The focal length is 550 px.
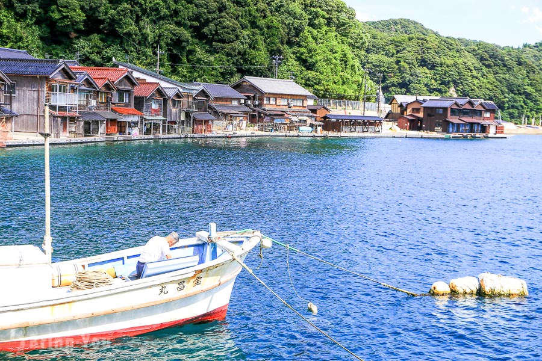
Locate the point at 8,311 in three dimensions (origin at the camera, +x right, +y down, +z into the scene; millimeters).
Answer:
(-6079, 3050, 12844)

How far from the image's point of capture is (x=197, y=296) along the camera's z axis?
1541 cm

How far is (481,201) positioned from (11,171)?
3246 cm

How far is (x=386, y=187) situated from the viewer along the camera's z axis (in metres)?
43.4

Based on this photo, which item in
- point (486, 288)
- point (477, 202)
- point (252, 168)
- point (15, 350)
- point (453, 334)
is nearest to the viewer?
point (15, 350)

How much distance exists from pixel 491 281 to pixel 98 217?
1800 cm

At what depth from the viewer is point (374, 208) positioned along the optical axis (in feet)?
112

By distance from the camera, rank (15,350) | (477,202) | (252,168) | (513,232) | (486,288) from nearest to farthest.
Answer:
1. (15,350)
2. (486,288)
3. (513,232)
4. (477,202)
5. (252,168)

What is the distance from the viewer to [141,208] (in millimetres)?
29688

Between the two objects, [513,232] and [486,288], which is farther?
[513,232]

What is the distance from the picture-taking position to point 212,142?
70.4 m

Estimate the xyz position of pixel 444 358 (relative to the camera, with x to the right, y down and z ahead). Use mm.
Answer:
(4714, 4861, 15086)

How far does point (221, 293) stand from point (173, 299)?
1729 millimetres

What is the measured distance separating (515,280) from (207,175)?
26.9 meters

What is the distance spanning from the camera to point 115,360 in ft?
46.1

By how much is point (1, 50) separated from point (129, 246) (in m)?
46.5

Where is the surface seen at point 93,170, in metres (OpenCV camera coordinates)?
(-12.95, -0.73, 40.47)

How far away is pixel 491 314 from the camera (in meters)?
17.8

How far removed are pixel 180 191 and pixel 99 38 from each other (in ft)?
167

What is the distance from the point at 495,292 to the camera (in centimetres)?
1941

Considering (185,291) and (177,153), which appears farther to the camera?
(177,153)

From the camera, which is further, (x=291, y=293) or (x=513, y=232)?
(x=513, y=232)

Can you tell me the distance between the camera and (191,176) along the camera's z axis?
41688 millimetres
